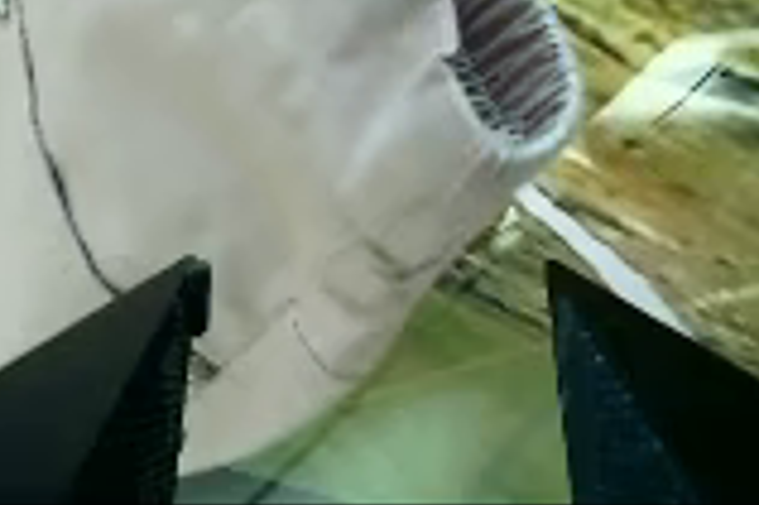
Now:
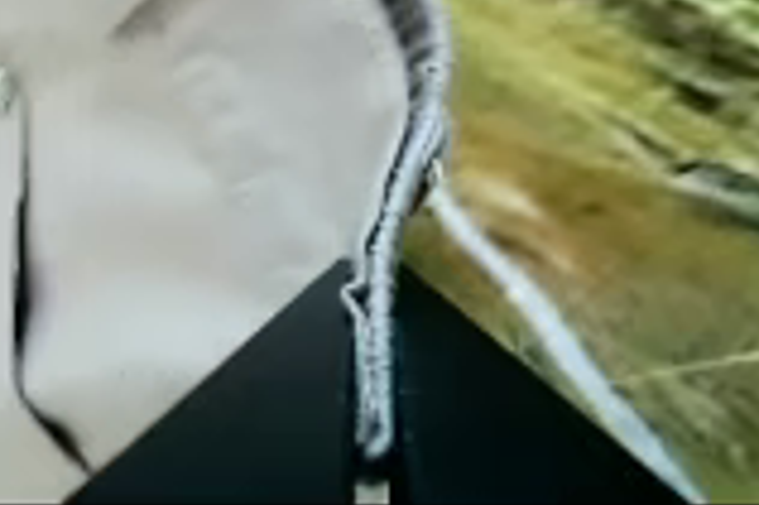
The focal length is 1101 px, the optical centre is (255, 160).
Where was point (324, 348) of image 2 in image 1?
on the gripper
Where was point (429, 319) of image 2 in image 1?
on the gripper
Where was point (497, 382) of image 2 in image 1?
on the gripper
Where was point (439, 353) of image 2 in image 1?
on the gripper
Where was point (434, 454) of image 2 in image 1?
on the gripper
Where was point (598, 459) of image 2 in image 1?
on the gripper
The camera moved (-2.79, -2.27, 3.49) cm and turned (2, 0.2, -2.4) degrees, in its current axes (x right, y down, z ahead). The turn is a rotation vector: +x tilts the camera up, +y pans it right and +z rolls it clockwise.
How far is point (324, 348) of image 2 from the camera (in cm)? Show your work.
Match in image 1: it moves with the camera, so can't triangulate
Estimated depth ~ 12.7 cm
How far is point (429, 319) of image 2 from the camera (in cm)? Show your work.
Match in image 1: it moves with the camera, so can't triangulate
Estimated depth ~ 13.6 cm
